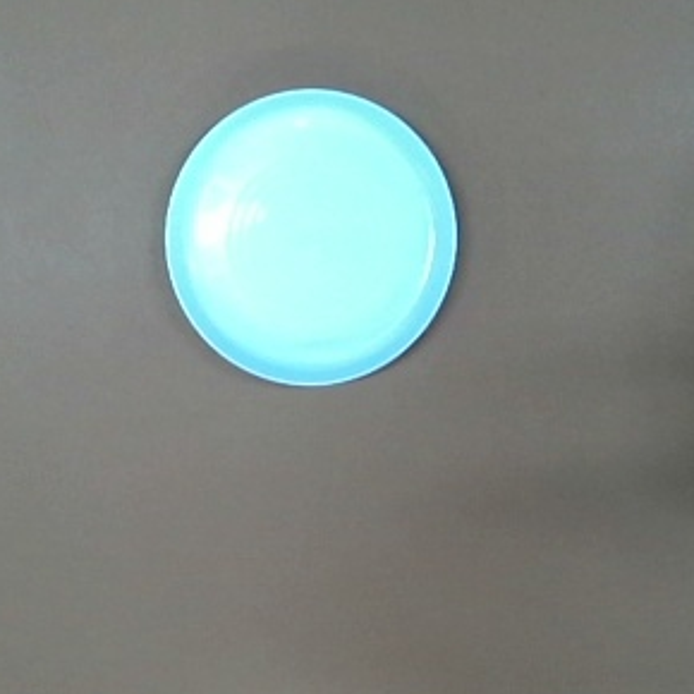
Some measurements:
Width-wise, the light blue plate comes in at 18.4 cm.
